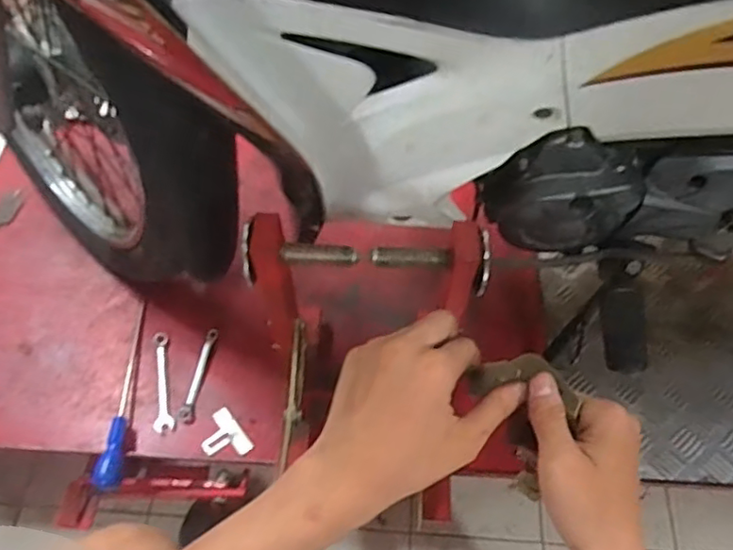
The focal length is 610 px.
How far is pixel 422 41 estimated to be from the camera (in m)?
0.50

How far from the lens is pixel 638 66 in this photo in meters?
0.50

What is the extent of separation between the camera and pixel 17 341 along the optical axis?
0.82m

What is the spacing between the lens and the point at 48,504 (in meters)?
0.84

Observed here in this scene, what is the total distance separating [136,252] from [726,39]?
651 millimetres

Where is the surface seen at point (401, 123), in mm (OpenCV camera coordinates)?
(32, -135, 574)

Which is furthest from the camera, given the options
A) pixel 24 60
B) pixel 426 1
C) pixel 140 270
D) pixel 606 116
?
pixel 140 270

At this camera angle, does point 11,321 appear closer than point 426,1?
No

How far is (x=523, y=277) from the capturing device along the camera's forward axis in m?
0.95

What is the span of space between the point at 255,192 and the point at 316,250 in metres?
0.51

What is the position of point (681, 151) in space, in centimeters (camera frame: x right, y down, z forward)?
(29.7, -11.3, 58.9)

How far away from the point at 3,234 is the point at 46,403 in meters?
0.30

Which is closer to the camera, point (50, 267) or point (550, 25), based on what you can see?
point (550, 25)

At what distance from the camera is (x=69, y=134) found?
781 mm

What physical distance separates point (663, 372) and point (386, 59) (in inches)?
23.61

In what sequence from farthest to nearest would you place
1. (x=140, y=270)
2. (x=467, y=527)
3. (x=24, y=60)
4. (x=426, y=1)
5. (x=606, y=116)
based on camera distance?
(x=467, y=527), (x=140, y=270), (x=24, y=60), (x=606, y=116), (x=426, y=1)

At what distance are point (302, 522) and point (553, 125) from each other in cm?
41.2

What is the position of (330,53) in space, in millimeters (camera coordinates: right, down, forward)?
(-28, -171, 502)

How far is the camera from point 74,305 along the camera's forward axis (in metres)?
0.86

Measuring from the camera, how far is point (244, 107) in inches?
17.05

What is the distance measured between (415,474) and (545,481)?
0.245ft

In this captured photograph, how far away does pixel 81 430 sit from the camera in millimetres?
755

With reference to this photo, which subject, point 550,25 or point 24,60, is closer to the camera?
point 550,25
